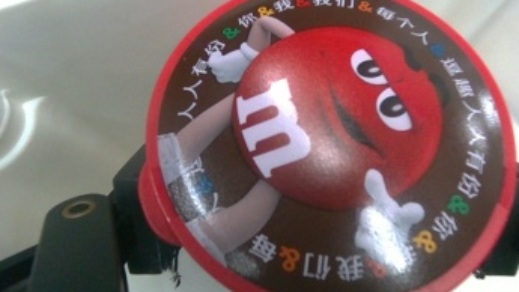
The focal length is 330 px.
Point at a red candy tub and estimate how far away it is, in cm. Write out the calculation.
Location: (330, 142)
Opposite edges: (148, 138), (512, 138)
Apparent size = 512 - 148 = 364 px
True size ≈ 5.7 cm
Depth = focal length * true size / apparent size = 330 * 5.7 / 364 = 5.2 cm
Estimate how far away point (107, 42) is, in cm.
7.4
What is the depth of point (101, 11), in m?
0.068
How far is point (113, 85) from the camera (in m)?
0.085
